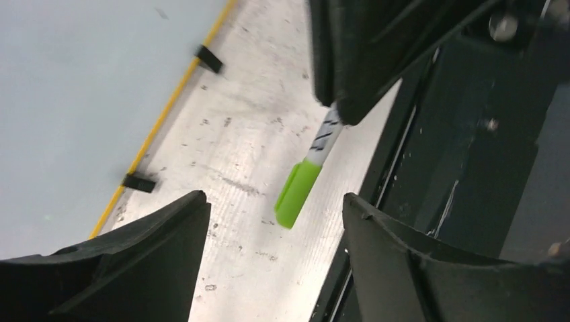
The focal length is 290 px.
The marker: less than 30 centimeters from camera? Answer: Yes
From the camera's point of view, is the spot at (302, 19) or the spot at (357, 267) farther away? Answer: The spot at (302, 19) is the farther one.
